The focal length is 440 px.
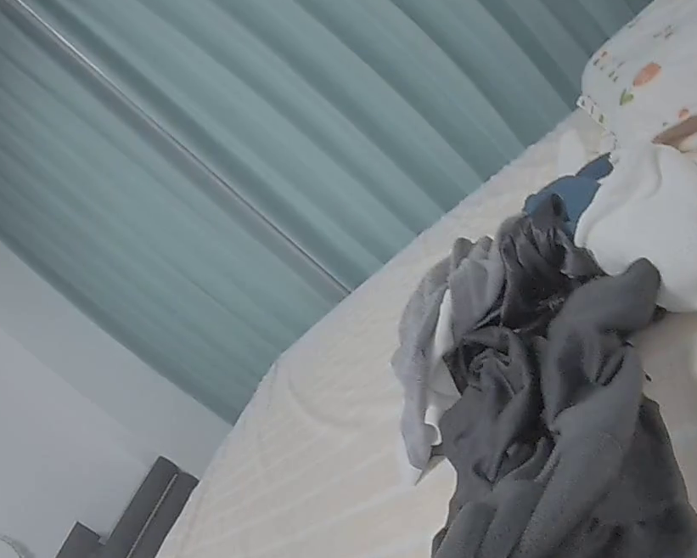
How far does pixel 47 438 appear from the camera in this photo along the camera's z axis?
2470 millimetres

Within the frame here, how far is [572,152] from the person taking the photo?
18.88 inches

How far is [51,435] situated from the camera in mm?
2493

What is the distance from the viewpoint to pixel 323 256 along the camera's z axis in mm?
2039

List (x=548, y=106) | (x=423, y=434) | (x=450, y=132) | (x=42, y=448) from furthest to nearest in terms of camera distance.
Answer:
(x=42, y=448) → (x=450, y=132) → (x=548, y=106) → (x=423, y=434)

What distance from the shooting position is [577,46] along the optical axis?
4.127ft

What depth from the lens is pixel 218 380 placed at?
2839 mm

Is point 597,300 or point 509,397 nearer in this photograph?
point 597,300

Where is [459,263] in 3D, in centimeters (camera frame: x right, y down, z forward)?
(12.5, -2.0, 49.8)

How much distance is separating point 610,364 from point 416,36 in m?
1.480

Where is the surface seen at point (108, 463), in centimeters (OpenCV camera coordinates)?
(-161.2, 109.9, 258.1)

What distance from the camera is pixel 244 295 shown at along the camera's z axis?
234.0 centimetres

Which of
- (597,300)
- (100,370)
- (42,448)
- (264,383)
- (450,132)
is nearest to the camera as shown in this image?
(597,300)

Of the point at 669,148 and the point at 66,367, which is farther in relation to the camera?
the point at 66,367

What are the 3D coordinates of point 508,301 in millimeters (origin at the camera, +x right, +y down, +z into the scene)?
(147, 17, 394)

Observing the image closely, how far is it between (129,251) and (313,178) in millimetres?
1250

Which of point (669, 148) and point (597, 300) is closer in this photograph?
point (597, 300)

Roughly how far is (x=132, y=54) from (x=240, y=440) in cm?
163.4

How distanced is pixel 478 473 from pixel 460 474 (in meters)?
0.033

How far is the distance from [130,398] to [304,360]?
6.442 feet

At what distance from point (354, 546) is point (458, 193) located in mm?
1443

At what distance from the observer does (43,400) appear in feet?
8.360

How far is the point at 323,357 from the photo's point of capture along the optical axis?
122.3 centimetres
